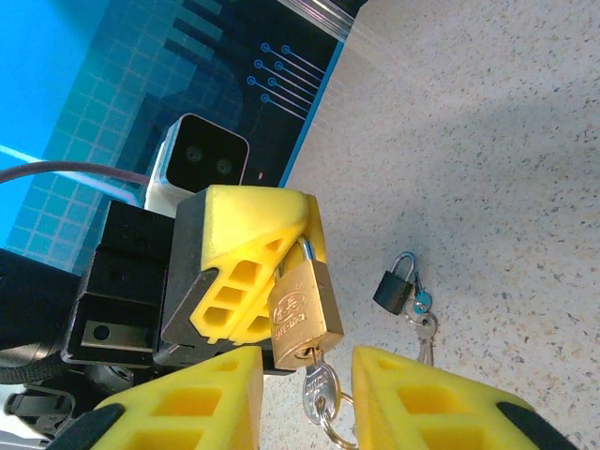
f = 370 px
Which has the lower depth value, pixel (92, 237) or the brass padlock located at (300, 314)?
The brass padlock located at (300, 314)
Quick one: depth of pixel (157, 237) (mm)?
166 mm
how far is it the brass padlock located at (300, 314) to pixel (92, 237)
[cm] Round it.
69 cm
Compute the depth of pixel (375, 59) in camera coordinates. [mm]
546 mm
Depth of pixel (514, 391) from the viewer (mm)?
195 mm
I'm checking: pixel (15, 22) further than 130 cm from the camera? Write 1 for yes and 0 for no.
0
